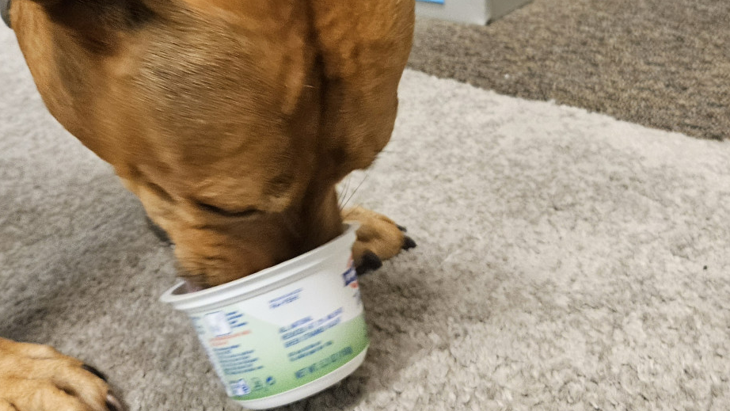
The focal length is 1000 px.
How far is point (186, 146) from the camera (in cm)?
42.7
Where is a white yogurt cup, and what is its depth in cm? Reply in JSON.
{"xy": [283, 325], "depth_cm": 45.6}
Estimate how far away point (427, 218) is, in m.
0.63
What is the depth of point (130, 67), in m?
0.42
